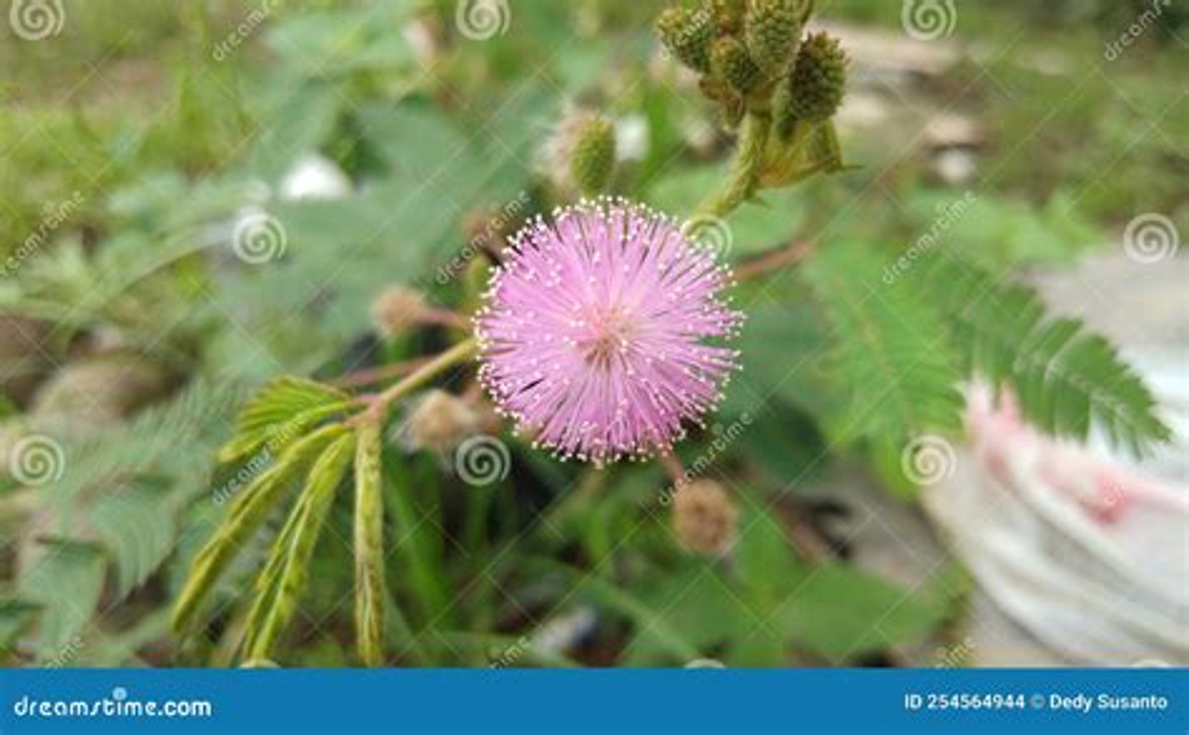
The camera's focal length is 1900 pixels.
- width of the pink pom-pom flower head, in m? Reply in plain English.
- 0.020 m wide.
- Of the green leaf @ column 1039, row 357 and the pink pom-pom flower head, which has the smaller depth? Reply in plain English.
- The pink pom-pom flower head, I think.
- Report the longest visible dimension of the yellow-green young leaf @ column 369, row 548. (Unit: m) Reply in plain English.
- 0.018 m, roughly.
